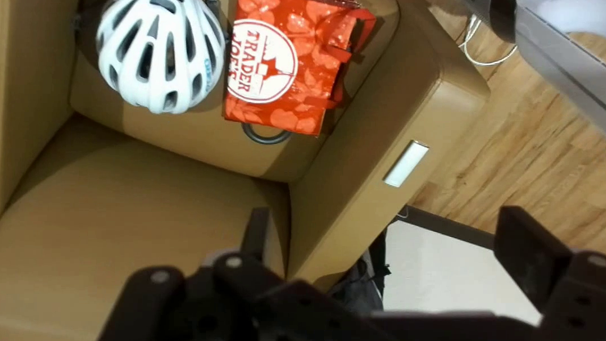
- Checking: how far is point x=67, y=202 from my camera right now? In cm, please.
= 83.3
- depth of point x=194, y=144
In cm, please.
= 95.4
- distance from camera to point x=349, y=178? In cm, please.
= 81.4
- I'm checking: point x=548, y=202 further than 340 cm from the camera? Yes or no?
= no
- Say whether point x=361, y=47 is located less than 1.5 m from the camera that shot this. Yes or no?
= yes
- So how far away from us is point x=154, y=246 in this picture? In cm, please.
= 84.5
